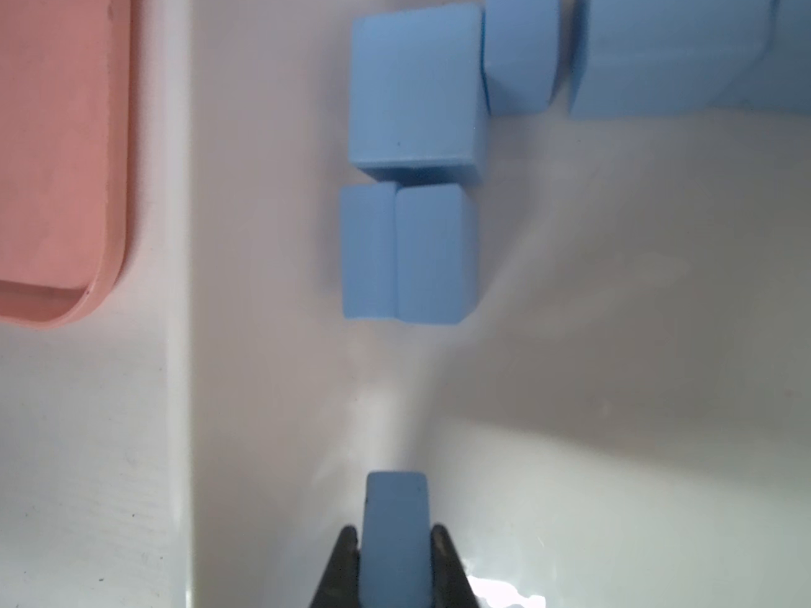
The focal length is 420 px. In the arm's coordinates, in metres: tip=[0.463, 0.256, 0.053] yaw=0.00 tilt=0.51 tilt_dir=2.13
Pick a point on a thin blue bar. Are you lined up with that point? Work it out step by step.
Thin blue bar: pixel (396, 502)
Going straight down, the gripper lands at: (395, 547)
Gap right in the image ≈ 0.000 m
Gap up in the image ≈ 0.009 m
Image right, in the arm's axes = (cos(yaw), sin(yaw)) = (cos(0.00), sin(0.00)) = (1.000, 0.000)
Image up, in the arm's axes = (-sin(yaw), cos(yaw)) = (0.000, 1.000)
Move = gap right · image right + gap up · image up = 0.000 · (1.000, 0.000) + 0.009 · (0.000, 1.000) = (0.000, 0.009) m
Target = tip + move = (0.463, 0.256) + (0.000, 0.009) = (0.463, 0.265) m
Length of the move = √(0.000² + 0.009²) = 0.009 m
Lined up (within 0.02 m)? 0.009 < 0.02, so yes
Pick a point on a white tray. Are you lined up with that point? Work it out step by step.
White tray: pixel (638, 359)
Going straight down, the gripper lands at: (395, 547)
Gap right in the image ≈ 0.056 m
Gap up in the image ≈ 0.039 m
Image right, in the arm's axes = (cos(yaw), sin(yaw)) = (cos(0.00), sin(0.00)) = (1.000, 0.000)
Image up, in the arm's axes = (-sin(yaw), cos(yaw)) = (0.000, 1.000)
Move = gap right · image right + gap up · image up = 0.056 · (1.000, 0.000) + 0.039 · (0.000, 1.000) = (0.056, 0.039) m
Target = tip + move = (0.463, 0.256) + (0.056, 0.039) = (0.519, 0.295) m
Length of the move = √(0.056² + 0.039²) = 0.068 m
Lined up (within 0.02 m)? 0.068 ≥ 0.02, so no
